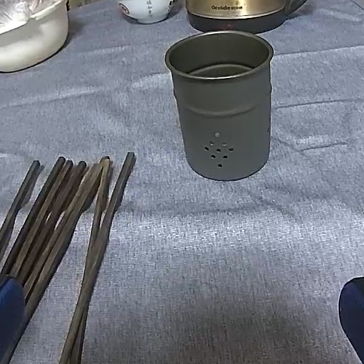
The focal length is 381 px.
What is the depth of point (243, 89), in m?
0.25
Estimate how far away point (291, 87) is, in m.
0.40
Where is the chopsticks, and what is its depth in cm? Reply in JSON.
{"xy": [61, 244], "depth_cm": 27.7}
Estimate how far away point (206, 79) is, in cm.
24.8
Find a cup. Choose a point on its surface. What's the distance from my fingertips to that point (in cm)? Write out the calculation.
Where the fingertips would meet: pixel (181, 270), depth ≈ 12.9 cm
Cup: pixel (221, 105), depth ≈ 26.0 cm
Ahead = object depth − fingertip depth = 26.0 − 12.9 = 13.1 cm
Right of the fingertips ≈ 2.9 cm
Down from the fingertips ≈ -7.9 cm
Distance = √(ahead² + right² + down²) = √(13.1² + 2.9² + (-7.9)²) = 15.6 cm
